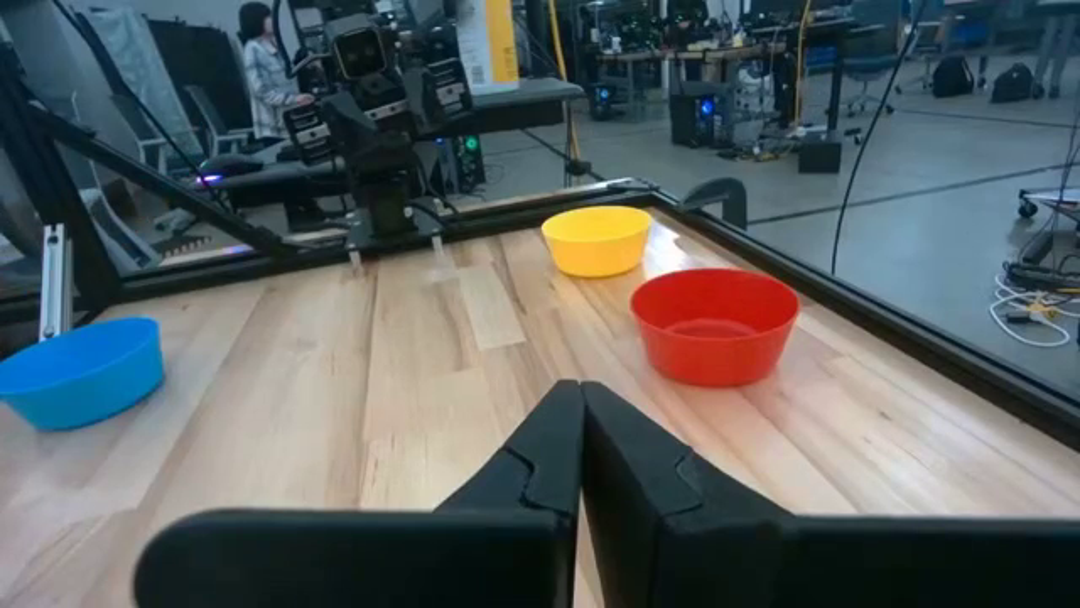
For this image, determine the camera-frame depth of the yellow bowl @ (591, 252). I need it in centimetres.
56.3cm
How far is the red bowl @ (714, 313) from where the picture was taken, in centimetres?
44.8cm
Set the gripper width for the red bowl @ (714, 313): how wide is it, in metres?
0.099m
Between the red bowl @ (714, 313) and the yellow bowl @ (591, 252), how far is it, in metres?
0.158m
